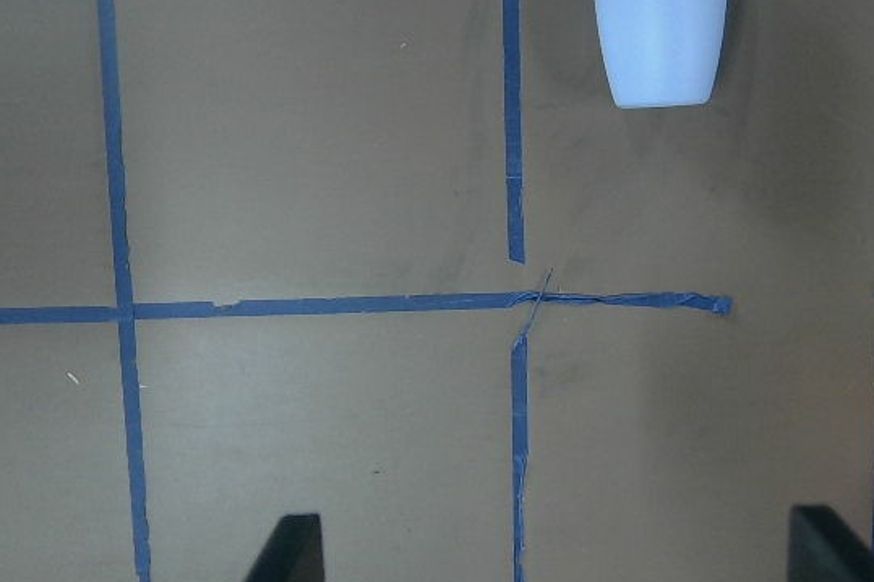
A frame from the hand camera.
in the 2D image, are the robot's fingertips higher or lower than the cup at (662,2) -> Lower.
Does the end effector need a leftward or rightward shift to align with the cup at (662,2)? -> Right.
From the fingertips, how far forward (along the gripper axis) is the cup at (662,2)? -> 25.8 centimetres.
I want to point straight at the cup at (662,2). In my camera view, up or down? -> Up.
